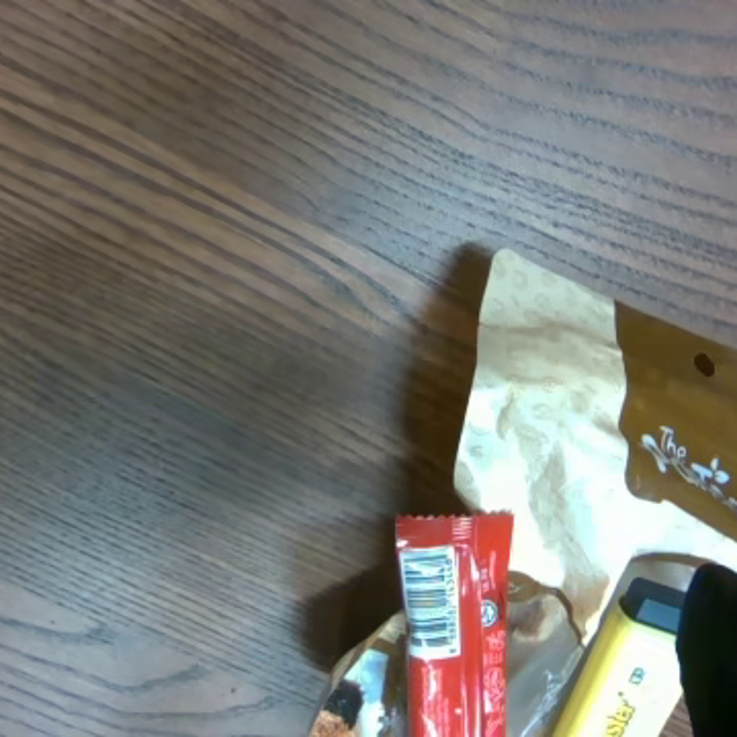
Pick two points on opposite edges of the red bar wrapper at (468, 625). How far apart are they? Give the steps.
True size ~ 2.8 cm
Endpoints: (408, 625), (504, 625)
Size in pixels = 504 - 408 = 96 px
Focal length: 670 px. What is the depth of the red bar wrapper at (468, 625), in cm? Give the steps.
Depth = focal length * true size / size in pixels = 670 * 2.8 / 96 = 19.5 cm
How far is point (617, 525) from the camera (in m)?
0.193
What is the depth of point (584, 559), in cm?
19.0
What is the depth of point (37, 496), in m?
0.229
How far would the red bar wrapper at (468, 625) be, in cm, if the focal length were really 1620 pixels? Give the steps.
Depth = focal length * true size / size in pixels = 1620 * 2.8 / 96 = 47.2 cm
